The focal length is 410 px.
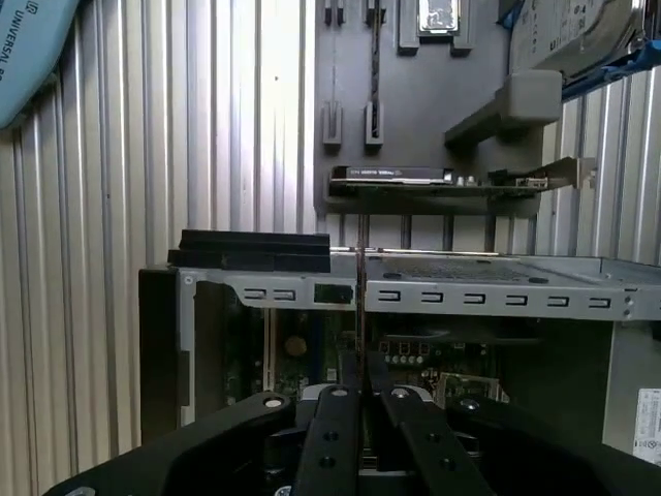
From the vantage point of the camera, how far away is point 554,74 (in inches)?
8.88

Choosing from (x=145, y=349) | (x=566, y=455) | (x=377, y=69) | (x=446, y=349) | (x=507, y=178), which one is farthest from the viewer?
(x=446, y=349)

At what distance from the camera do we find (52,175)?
1.203 ft

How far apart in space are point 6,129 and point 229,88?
0.204 meters

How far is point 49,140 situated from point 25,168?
3.5 cm

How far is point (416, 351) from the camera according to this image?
0.372 m

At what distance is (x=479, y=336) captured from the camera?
0.228 meters

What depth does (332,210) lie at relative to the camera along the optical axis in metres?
0.368

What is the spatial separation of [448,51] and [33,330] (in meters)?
0.458

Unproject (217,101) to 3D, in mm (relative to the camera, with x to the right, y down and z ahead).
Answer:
(-102, -135, 362)

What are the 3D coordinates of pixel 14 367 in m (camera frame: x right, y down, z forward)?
(-0.303, 0.109, 0.386)

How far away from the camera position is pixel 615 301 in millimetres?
211

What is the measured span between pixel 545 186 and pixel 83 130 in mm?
391

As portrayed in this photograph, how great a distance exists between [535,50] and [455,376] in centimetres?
27.9

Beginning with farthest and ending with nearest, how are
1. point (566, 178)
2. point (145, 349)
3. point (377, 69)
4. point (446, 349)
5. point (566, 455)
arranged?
point (446, 349), point (377, 69), point (566, 178), point (145, 349), point (566, 455)

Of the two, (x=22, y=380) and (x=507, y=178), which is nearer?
(x=507, y=178)

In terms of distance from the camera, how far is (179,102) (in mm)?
362

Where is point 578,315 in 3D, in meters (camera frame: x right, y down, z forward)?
(0.129, 0.033, 0.212)

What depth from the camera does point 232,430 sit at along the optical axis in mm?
96

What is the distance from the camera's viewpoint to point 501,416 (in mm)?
103

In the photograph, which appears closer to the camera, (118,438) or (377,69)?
(377,69)

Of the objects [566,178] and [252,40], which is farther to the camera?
[252,40]

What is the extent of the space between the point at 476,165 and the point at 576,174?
0.120m
